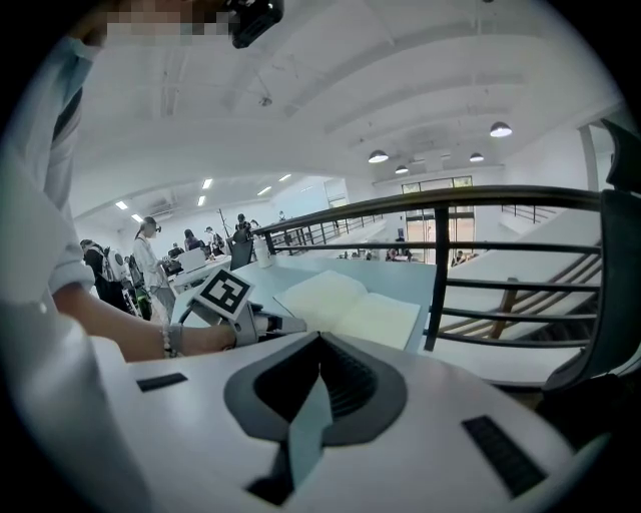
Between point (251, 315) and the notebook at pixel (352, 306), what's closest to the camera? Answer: Point (251, 315)
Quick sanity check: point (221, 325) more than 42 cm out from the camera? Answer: No
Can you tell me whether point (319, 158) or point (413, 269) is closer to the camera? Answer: Point (413, 269)
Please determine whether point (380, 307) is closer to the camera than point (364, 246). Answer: Yes
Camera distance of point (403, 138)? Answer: About 408.8 cm
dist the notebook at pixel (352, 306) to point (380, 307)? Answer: About 6.7 cm
